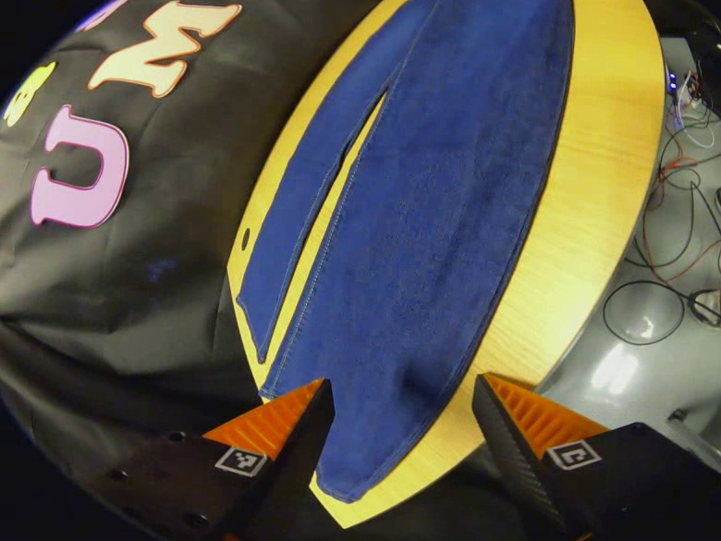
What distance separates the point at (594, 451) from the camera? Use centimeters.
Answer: Roughly 4.9 centimeters.
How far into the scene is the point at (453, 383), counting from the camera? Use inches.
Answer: About 5.7 inches from the camera.
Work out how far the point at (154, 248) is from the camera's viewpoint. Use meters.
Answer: 0.622 meters from the camera.
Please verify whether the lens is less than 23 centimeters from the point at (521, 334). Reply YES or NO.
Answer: YES.
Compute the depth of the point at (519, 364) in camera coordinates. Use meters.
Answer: The camera is 0.118 meters from the point at (519, 364).
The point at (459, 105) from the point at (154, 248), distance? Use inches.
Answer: 29.5 inches or so.
